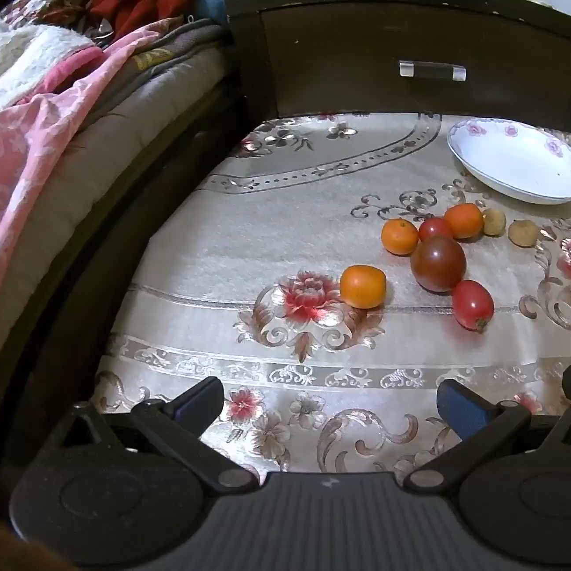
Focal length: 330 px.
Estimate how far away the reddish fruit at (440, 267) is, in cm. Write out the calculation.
Actual span ≈ 3.7 cm
Endpoints: (426, 240), (451, 288)
Span in the image = sqrt((451 - 426)^2 + (288 - 240)^2) = 54 px
Depth = focal length * actual span / span in the image = 330 * 3.7 / 54 = 22.6 cm
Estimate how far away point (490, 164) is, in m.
0.313
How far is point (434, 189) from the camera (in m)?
0.305
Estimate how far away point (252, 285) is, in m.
0.248
